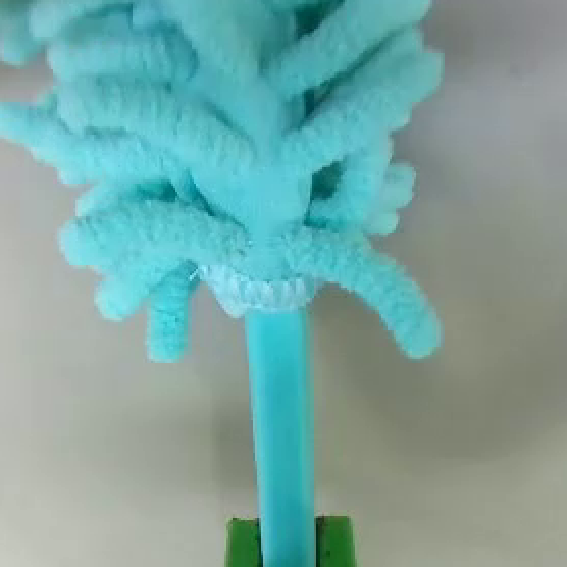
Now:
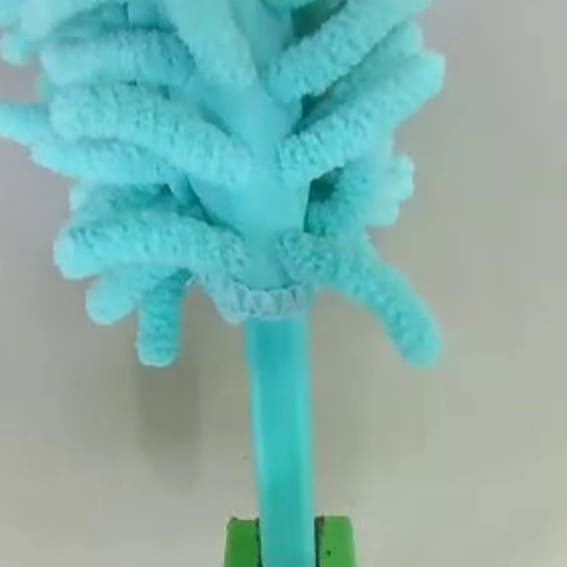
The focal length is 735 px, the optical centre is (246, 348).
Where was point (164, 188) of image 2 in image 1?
moved
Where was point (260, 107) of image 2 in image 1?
moved
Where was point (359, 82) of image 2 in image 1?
moved
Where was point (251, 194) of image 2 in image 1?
moved
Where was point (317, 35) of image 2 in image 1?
moved
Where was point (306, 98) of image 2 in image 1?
moved
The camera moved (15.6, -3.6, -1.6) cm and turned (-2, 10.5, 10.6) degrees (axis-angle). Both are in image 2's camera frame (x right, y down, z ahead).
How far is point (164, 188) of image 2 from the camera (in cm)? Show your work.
Match in image 1: it moved, so can't triangulate
Depth by eye ≈ 11.0 cm
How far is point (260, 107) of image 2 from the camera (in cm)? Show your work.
Match in image 1: it moved, so can't triangulate
Depth by eye ≈ 10.0 cm
